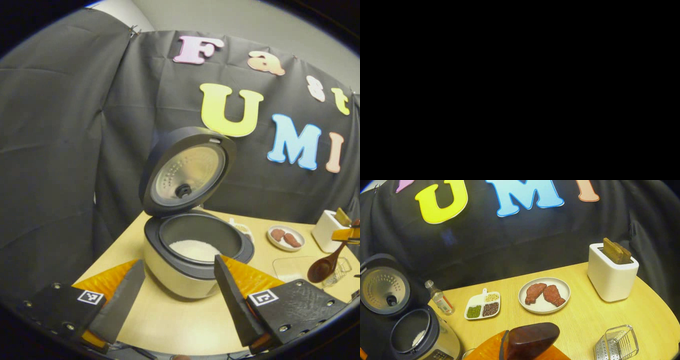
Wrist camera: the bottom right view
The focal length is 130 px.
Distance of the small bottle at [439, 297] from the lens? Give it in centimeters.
43.1cm or so.
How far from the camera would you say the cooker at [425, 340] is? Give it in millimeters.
I'd say 182mm.
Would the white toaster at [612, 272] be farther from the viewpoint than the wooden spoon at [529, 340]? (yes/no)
Yes
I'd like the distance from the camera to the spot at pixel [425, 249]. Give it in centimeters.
Close to 54.3cm.
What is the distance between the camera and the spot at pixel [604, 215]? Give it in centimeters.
It's about 60.3cm away.
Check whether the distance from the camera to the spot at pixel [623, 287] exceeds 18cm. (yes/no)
Yes
